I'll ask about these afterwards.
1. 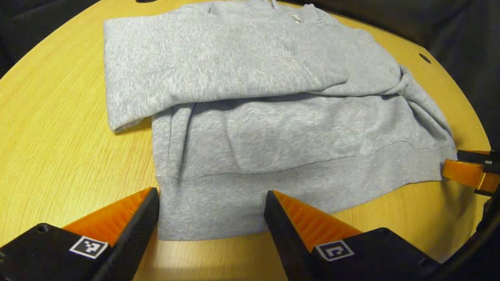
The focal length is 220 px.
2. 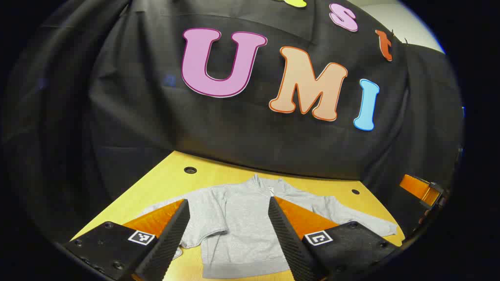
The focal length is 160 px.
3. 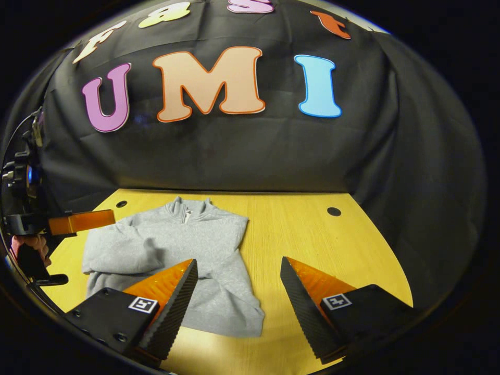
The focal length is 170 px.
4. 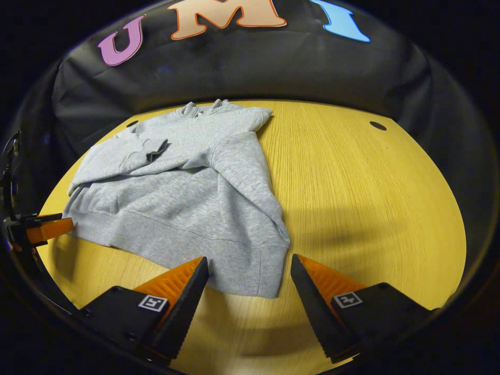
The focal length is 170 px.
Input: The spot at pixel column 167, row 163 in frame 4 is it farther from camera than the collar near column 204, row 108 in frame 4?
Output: No
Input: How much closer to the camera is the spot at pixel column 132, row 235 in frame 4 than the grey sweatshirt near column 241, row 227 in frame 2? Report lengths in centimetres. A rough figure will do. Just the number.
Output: 20
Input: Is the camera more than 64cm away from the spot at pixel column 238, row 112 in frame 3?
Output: No
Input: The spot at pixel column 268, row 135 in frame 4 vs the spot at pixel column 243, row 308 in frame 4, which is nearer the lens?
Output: spot at pixel column 243, row 308 in frame 4
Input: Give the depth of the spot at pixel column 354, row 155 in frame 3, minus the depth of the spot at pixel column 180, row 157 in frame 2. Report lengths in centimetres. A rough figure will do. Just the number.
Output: -9
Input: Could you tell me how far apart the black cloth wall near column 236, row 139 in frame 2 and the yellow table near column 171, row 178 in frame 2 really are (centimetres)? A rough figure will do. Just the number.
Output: 31
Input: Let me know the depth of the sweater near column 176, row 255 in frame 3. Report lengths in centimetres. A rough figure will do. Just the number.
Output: 34
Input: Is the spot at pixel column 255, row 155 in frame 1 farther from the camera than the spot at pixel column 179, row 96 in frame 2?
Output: No
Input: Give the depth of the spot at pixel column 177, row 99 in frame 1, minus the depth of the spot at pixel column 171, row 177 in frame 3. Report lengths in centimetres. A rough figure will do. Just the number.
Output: -43
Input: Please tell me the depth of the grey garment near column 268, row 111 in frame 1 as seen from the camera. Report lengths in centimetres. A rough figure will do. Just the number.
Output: 20
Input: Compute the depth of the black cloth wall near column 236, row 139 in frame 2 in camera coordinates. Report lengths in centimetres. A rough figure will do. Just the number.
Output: 64
